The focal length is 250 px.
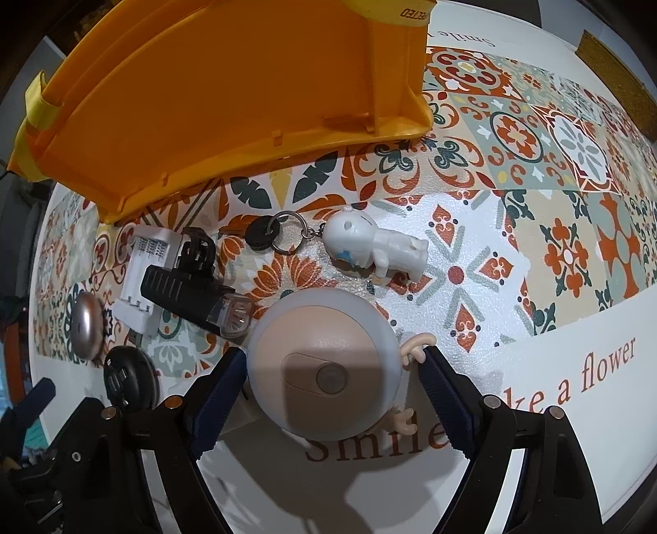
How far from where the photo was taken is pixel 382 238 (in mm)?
112

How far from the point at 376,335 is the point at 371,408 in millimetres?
31

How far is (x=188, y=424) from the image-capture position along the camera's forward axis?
6.3 centimetres

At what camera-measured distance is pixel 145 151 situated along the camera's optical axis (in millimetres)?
119

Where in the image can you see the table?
[575,410]

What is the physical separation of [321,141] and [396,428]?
0.552 feet

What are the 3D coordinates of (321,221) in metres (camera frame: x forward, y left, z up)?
(0.143, 0.006, 0.035)

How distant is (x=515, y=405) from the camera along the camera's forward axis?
0.10m

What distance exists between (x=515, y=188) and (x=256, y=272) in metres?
0.18

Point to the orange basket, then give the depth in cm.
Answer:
(214, 95), 9.5 cm

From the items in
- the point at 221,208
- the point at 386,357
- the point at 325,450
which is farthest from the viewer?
the point at 221,208

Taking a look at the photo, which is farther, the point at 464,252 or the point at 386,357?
the point at 464,252

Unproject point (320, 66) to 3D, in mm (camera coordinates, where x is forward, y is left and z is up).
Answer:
(90, 6, 105)

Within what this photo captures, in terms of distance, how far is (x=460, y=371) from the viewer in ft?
0.38

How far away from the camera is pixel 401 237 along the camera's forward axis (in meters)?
0.11

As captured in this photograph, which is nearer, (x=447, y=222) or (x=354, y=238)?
(x=354, y=238)

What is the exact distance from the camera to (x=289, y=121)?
0.13 meters

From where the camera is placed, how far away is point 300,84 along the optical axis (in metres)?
0.10

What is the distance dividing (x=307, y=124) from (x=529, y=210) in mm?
153
